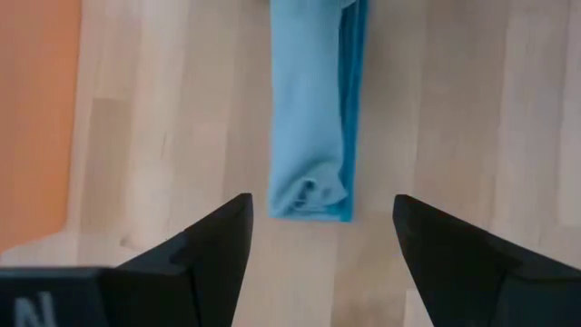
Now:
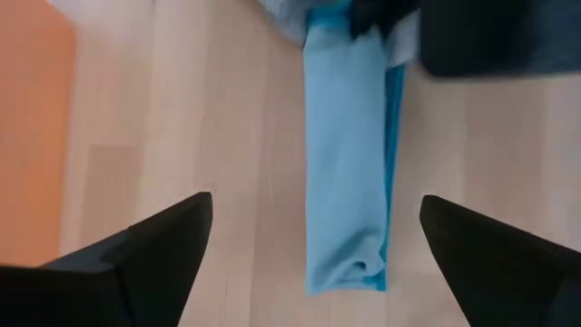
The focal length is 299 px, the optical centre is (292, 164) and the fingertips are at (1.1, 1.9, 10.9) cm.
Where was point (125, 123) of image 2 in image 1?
[121, 78]
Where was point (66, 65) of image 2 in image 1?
[73, 28]
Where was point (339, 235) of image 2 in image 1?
[296, 158]
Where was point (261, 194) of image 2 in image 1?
[231, 138]
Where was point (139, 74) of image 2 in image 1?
[132, 34]
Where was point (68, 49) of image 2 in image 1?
[74, 13]
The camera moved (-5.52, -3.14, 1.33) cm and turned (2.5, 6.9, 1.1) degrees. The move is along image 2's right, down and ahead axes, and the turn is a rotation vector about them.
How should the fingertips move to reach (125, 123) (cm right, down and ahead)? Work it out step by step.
In image 1: (121, 78)
Lens distortion: small
Corrected for the turn = (121, 78) rotated by (-2.5, -6.9, -1.1) degrees = (70, 89)
Disparity in x = 70 − 125 = -55 px
Pixels from centre = 70 − 292 = -222 px
Depth = (focal length × move right − pixels from centre × move ahead) / disparity = (299 × (-5.52) − (-222) × 1.33) / (-55) = (-1650.48 − (-295.26)) / (-55) = -1355.22 / (-55) = 24.6 cm
Right of the camera ≈ -13.9 cm
Down from the camera ≈ -3.4 cm
From the fingertips = (right, down, depth) − fingertips = (-13.9, -3.4, 24.6) − (1.1, 1.9, 10.9) = (-15.0, -5.3, 13.7) cm
Is that point where the fingertips would close? no
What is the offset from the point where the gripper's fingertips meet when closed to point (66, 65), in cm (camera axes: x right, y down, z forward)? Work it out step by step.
In image 1: (73, 28)
Lens distortion: small
Corrected for the turn = (73, 28) rotated by (-2.5, -6.9, -1.1) degrees = (14, 35)
Disparity in x = 14 − 66 = -52 px
Pixels from centre = 14 − 292 = -278 px
Depth = (focal length × move right − pixels from centre × move ahead) / disparity = (299 × (-5.52) − (-278) × 1.33) / (-52) = (-1650.48 − (-369.74)) / (-52) = -1280.74 / (-52) = 24.6 cm
Right of the camera ≈ -18.9 cm
Down from the camera ≈ -8.3 cm
From the fingertips = (right, down, depth) − fingertips = (-18.9, -8.3, 24.6) − (1.1, 1.9, 10.9) = (-20.0, -10.2, 13.7) cm
Is that point where the fingertips would close? no
